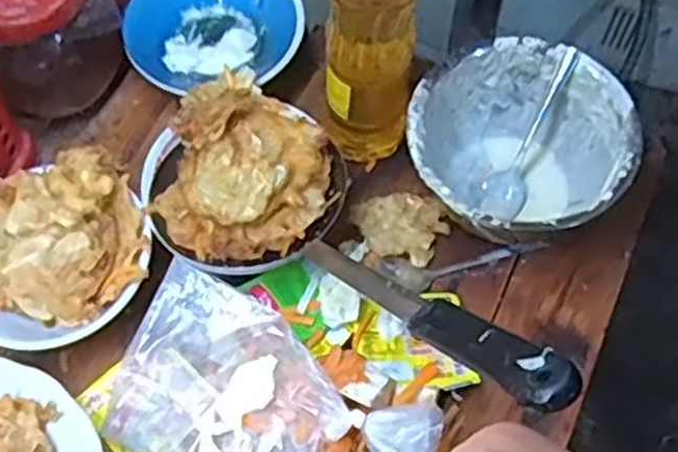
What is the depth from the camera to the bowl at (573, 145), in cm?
65.5
